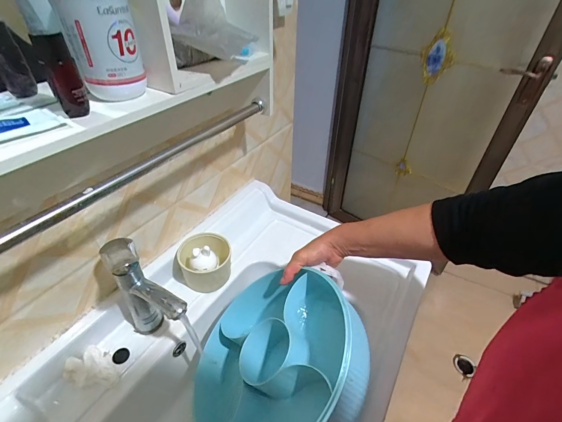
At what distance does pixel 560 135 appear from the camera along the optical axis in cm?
124.1

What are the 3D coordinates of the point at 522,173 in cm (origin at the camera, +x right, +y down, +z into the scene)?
(111.2, -17.2, 138.2)

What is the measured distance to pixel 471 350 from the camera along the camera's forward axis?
4.156ft

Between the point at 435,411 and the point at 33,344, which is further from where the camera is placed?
the point at 435,411

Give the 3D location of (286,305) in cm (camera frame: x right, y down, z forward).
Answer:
(0.9, 14.8, 47.0)

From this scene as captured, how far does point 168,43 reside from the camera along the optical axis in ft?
1.090

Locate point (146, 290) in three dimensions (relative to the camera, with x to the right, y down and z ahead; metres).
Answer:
(-0.195, 0.115, 0.434)

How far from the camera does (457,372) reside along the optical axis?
48.35 inches

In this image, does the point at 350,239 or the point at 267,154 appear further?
the point at 267,154

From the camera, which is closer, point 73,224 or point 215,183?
point 73,224

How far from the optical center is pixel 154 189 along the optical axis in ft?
1.665

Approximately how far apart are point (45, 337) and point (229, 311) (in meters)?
0.269

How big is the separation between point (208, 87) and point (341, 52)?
0.770 meters

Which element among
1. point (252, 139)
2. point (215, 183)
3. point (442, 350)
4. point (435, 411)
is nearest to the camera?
point (215, 183)

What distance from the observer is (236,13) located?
0.479 metres

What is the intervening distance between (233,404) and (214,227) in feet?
1.092

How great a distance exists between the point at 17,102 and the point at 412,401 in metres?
1.439

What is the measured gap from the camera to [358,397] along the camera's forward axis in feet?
1.143

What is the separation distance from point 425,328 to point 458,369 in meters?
0.186

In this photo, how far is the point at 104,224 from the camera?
17.83 inches

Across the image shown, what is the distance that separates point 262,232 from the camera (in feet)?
2.325

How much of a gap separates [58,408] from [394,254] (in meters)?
0.529

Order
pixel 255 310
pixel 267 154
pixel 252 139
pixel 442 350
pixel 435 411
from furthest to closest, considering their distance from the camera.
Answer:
pixel 442 350 > pixel 435 411 > pixel 267 154 > pixel 252 139 > pixel 255 310
